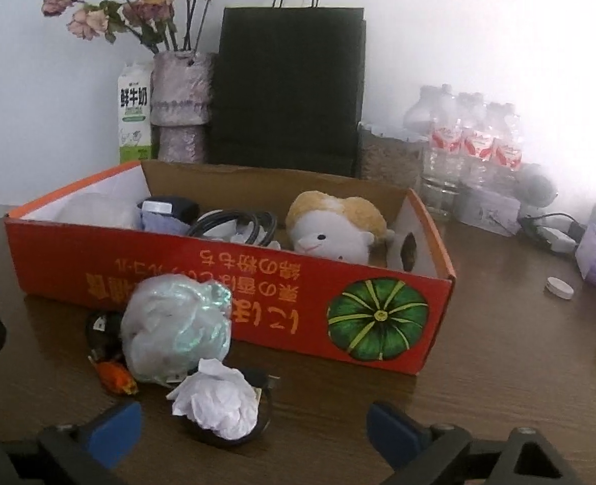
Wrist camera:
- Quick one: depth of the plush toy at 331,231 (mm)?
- 318 mm
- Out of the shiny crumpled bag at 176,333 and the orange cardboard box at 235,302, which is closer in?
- The shiny crumpled bag
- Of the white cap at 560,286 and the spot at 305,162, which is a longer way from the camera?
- The spot at 305,162
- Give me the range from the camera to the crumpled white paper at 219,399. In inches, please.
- 6.2 in
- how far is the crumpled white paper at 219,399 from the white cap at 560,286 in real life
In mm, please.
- 431 mm
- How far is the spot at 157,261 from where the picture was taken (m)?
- 0.223 m
